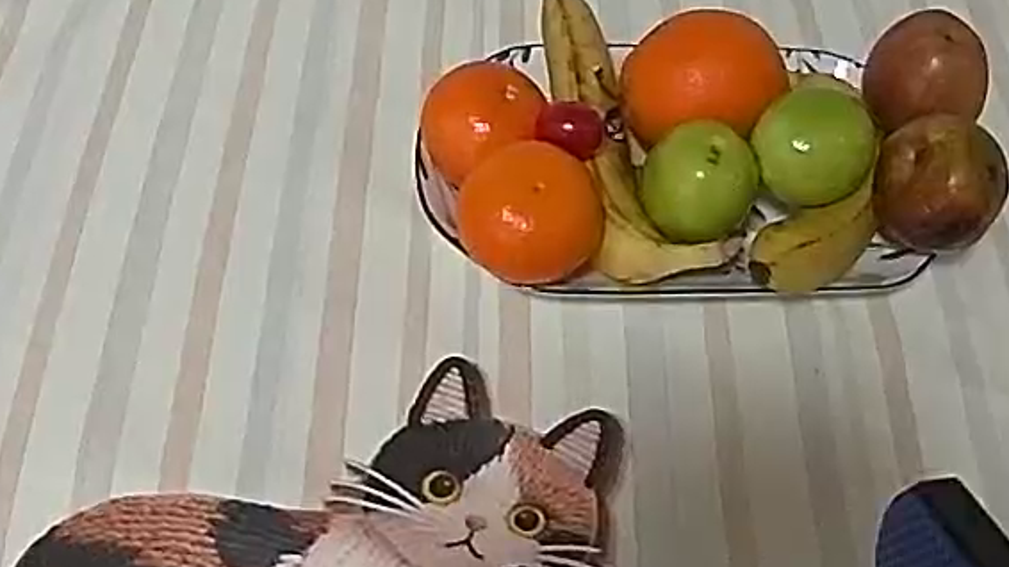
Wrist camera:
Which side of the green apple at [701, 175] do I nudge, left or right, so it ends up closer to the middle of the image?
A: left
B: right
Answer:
B
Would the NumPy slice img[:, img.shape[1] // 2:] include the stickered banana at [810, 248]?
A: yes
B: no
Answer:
A
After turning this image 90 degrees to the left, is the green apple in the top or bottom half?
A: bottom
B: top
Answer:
B
